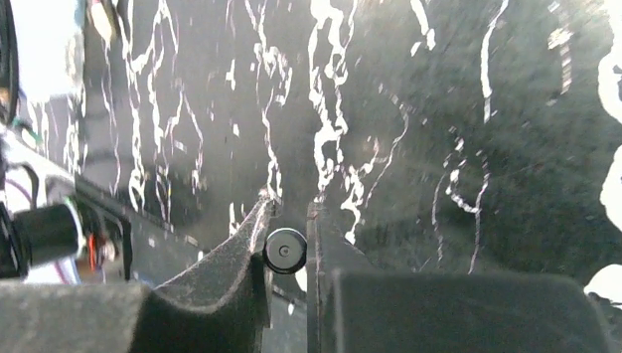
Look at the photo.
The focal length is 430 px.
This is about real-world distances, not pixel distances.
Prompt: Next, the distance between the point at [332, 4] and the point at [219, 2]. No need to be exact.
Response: 4 inches

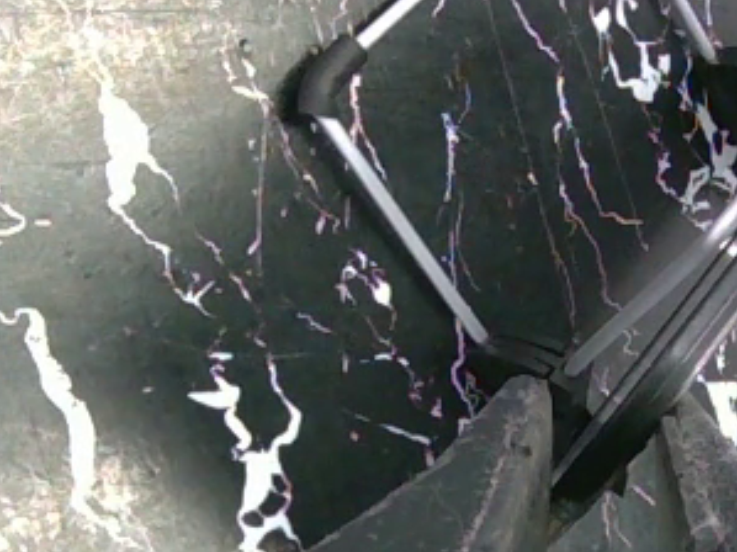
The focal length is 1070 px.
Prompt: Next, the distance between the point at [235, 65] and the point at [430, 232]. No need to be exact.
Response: 3 inches

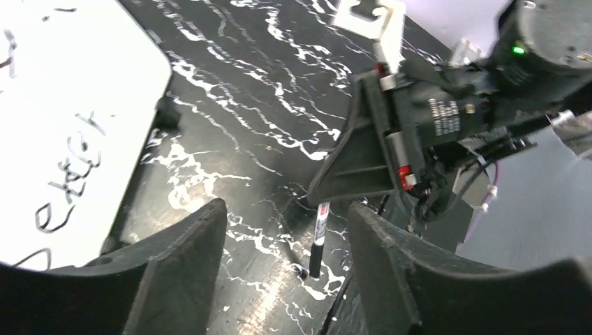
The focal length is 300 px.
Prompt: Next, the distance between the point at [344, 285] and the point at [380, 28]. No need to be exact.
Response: 11 inches

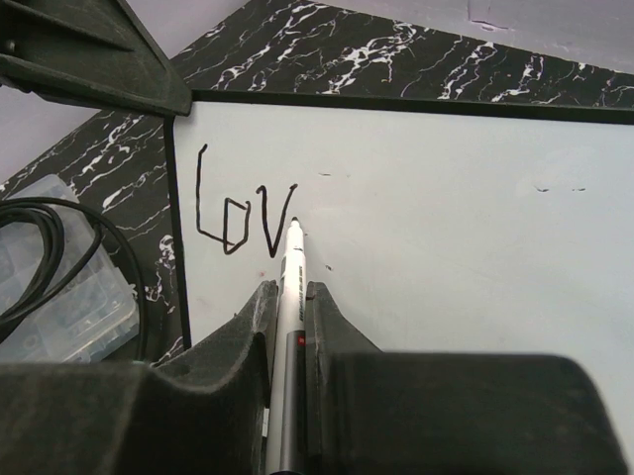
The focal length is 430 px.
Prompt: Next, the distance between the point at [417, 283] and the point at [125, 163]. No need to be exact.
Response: 16 inches

